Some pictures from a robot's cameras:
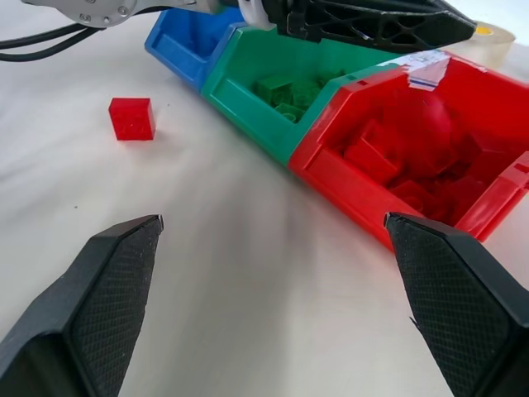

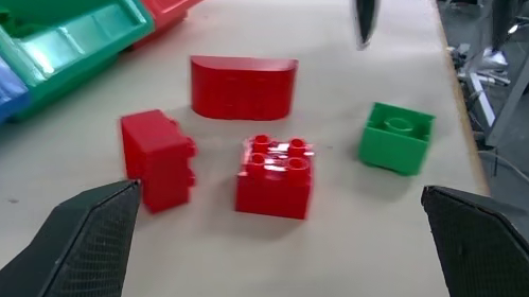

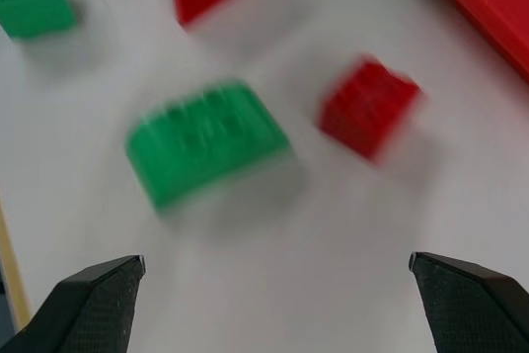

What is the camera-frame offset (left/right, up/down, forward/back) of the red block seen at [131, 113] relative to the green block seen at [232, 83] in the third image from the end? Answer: 0.083 m to the left, 0.028 m down and 0.008 m back
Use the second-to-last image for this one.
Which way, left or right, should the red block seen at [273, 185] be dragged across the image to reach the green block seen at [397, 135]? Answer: right
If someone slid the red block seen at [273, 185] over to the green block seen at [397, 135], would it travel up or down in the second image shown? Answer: up
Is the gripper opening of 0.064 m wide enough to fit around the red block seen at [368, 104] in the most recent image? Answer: yes
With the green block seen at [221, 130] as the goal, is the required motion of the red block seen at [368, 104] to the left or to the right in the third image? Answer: left
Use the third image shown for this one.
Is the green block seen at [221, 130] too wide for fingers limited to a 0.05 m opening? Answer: no
